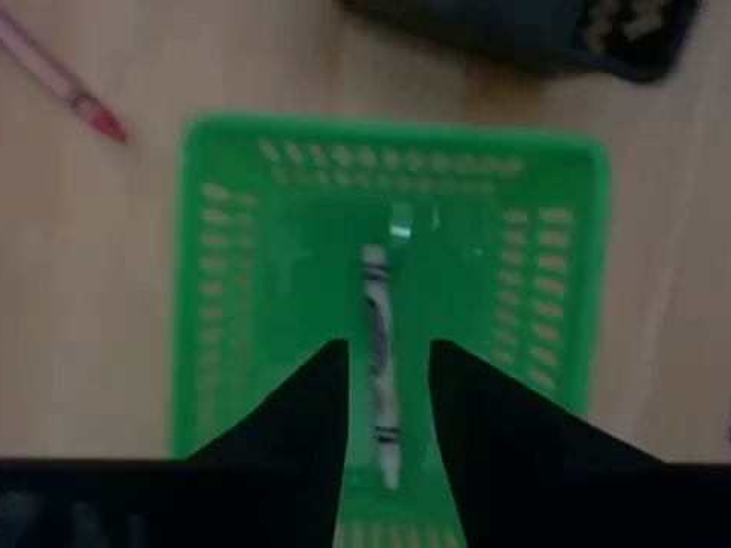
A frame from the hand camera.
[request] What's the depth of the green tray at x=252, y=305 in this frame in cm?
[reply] roughly 18.2 cm
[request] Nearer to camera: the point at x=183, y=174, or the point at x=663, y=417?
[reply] the point at x=183, y=174
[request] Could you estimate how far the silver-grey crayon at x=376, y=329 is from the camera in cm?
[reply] roughly 18.2 cm
